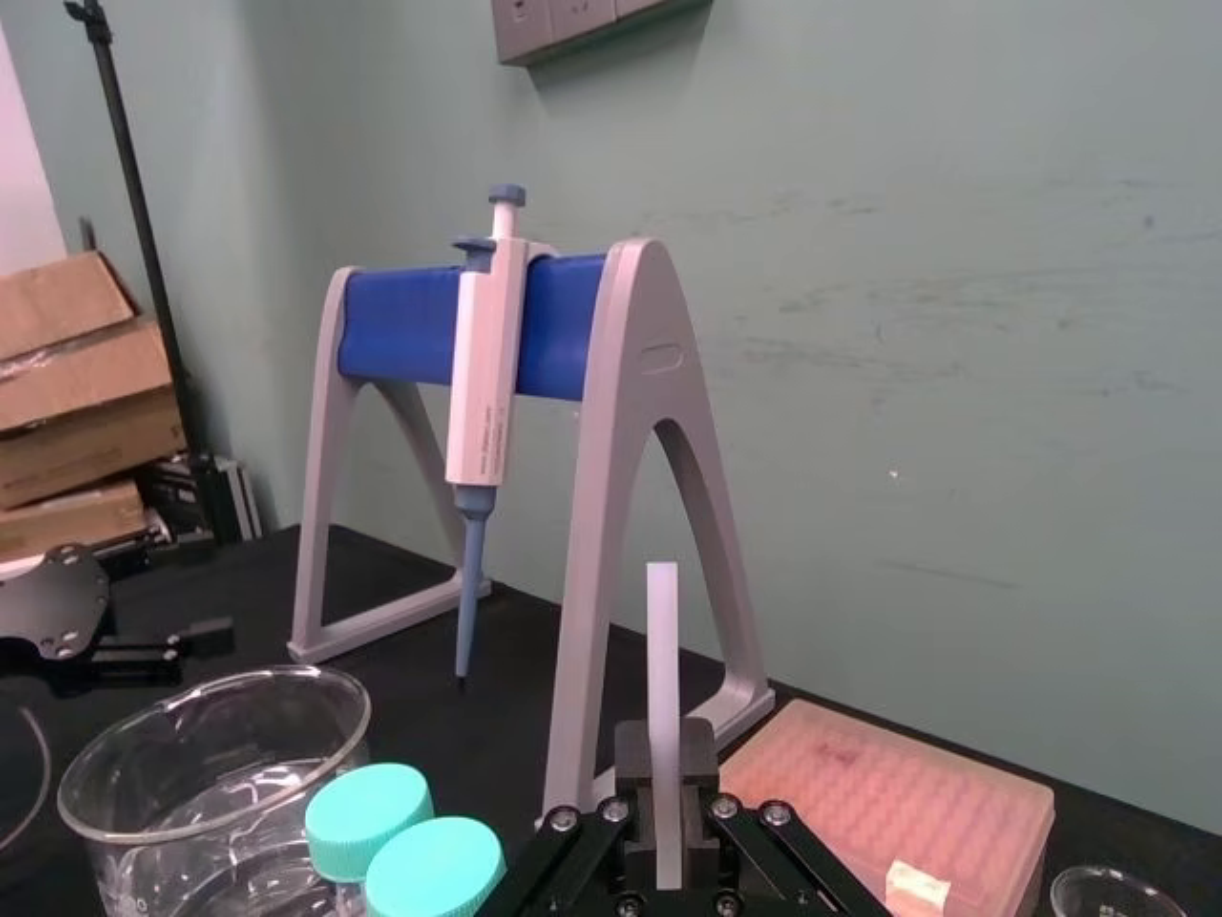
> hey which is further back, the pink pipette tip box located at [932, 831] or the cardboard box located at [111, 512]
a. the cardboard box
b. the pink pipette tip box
a. the cardboard box
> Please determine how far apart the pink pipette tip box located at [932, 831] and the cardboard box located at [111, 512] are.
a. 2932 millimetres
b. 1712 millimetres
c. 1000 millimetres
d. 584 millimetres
b. 1712 millimetres
